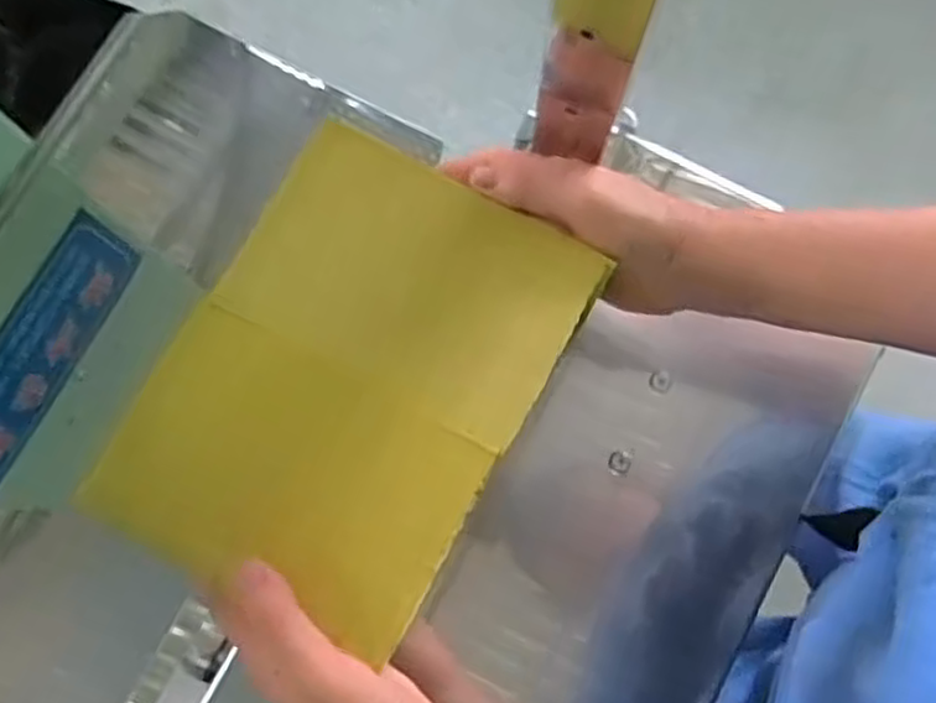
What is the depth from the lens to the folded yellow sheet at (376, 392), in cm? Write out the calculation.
Edges: (432, 166), (202, 574)
Physical size across the view ≈ 21.9 cm
Size in pixels = √((432 - 202)² + (574 - 166)²) = 468 px
Focal length ≈ 810 px
Depth = focal length × physical size / size in pixels = 810 × 21.9 / 468 = 37.9 cm
